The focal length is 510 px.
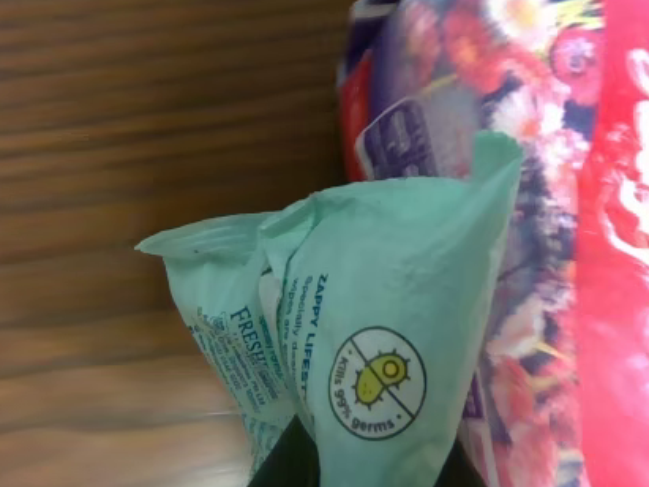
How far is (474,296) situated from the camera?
2.88 inches

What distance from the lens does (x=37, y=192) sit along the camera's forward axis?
0.133 metres

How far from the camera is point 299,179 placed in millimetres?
142

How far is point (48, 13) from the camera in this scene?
13.4 cm

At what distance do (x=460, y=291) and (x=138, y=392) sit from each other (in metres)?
0.098

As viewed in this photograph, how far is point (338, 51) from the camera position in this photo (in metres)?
0.145

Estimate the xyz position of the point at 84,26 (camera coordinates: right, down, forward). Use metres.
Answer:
(-0.061, -0.056, 0.135)

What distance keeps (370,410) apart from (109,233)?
3.74 inches

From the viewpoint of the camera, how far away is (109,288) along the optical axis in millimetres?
135

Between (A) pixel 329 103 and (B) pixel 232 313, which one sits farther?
(A) pixel 329 103

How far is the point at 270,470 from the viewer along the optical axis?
0.224 ft

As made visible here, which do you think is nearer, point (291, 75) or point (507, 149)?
point (507, 149)

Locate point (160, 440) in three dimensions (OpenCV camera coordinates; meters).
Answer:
(-0.043, 0.052, 0.137)

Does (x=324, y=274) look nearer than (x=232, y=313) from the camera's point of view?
Yes

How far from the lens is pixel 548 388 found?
0.090 meters

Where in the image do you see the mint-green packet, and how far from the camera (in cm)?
[387, 324], 7.0 cm

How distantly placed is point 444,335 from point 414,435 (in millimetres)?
14
